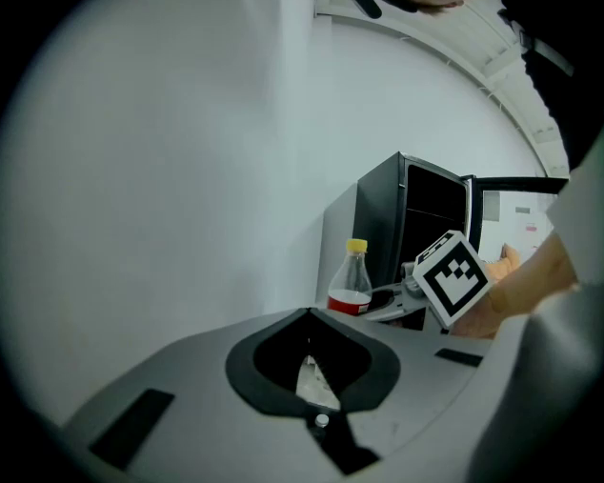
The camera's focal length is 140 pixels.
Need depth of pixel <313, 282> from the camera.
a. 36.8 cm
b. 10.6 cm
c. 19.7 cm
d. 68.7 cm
d.
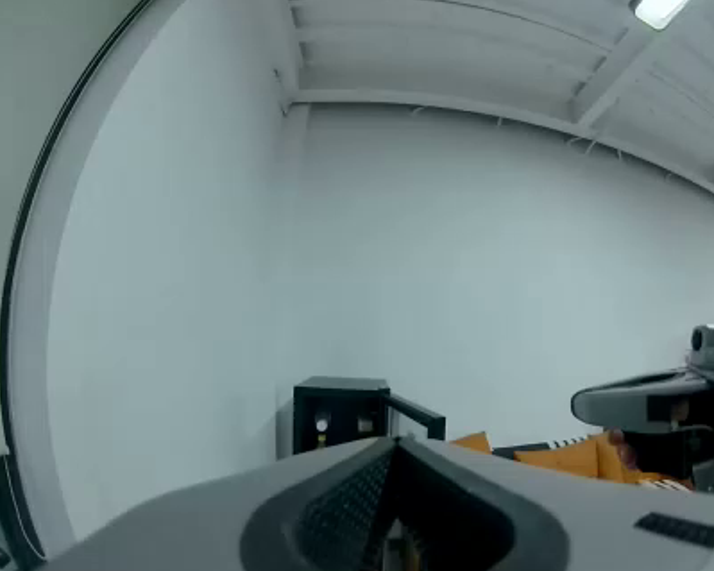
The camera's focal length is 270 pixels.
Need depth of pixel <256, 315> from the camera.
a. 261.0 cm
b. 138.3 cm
b.
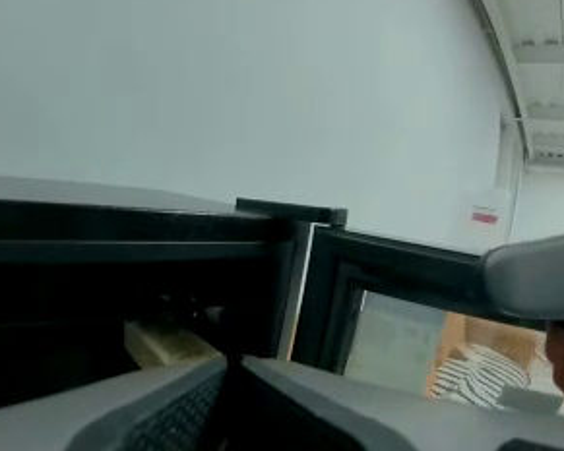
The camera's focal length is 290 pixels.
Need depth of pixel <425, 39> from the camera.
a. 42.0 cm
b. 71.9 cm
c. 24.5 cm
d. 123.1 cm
d.
